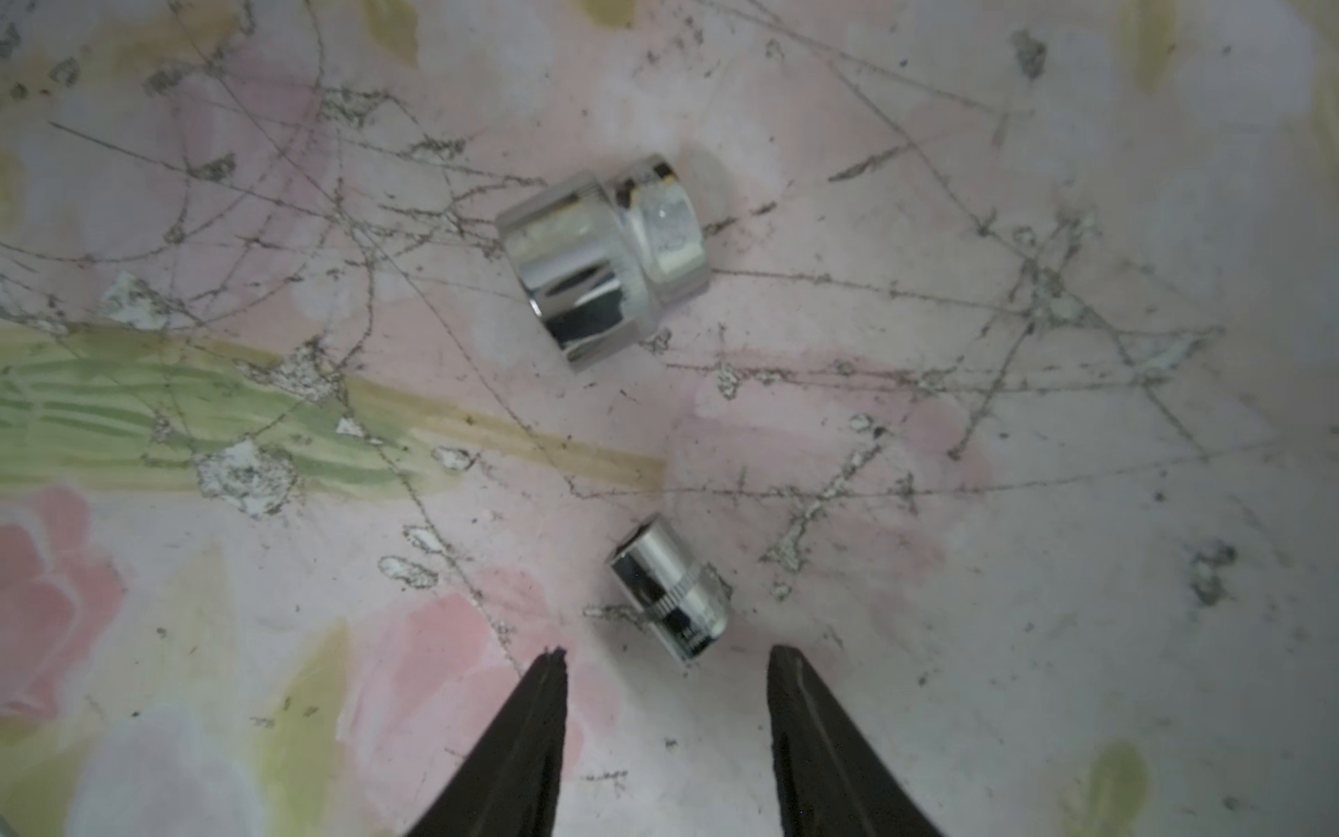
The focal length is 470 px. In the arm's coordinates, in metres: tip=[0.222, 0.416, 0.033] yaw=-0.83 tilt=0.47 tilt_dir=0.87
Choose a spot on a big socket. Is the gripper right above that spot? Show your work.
Big socket: at (604, 256)
Going straight down, the gripper lands at: (670, 634)
Gap right in the picture ~ -0.010 m
Gap up in the picture ~ 0.075 m
Picture right, in the arm's axes = (cos(yaw), sin(yaw)) = (cos(-0.83), sin(-0.83)) = (0.675, -0.738)
Picture up, in the arm's axes = (-sin(yaw), cos(yaw)) = (0.738, 0.675)
Move = gap right * picture right + gap up * picture up = -0.010 * (0.675, -0.738) + 0.075 * (0.738, 0.675) = (0.049, 0.058) m
New position = tip + move = (0.222, 0.416) + (0.049, 0.058) = (0.271, 0.474) m
Distance to move = sqrt(0.049**2 + 0.058**2) = 0.076 m
Lined up (within 0.02 m)? 0.076 >= 0.02, so no
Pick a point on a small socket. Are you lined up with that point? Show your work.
Small socket: at (671, 586)
Going straight down, the gripper lands at: (670, 634)
Gap right in the picture ~ 0.001 m
Gap up in the picture ~ 0.017 m
Picture right, in the arm's axes = (cos(yaw), sin(yaw)) = (cos(-0.83), sin(-0.83)) = (0.675, -0.738)
Picture up, in the arm's axes = (-sin(yaw), cos(yaw)) = (0.738, 0.675)
Move = gap right * picture right + gap up * picture up = 0.001 * (0.675, -0.738) + 0.017 * (0.738, 0.675) = (0.013, 0.011) m
New position = tip + move = (0.222, 0.416) + (0.013, 0.011) = (0.235, 0.427) m
Distance to move = sqrt(0.013**2 + 0.011**2) = 0.017 m
Lined up (within 0.02 m)? 0.017 < 0.02, so yes
